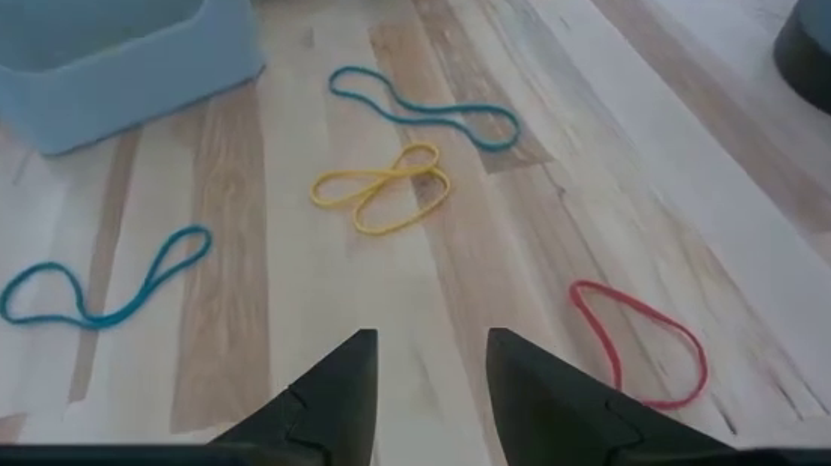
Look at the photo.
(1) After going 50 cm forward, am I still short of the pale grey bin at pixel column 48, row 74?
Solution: no
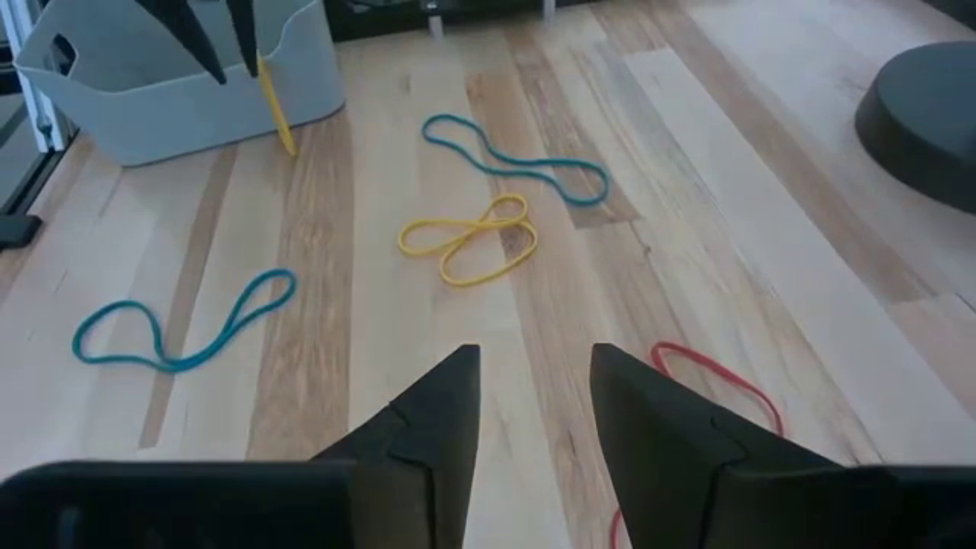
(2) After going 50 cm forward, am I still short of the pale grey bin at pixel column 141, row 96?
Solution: no
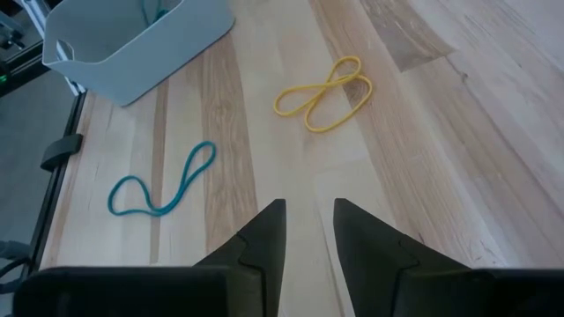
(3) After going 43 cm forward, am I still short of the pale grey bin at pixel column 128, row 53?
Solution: no
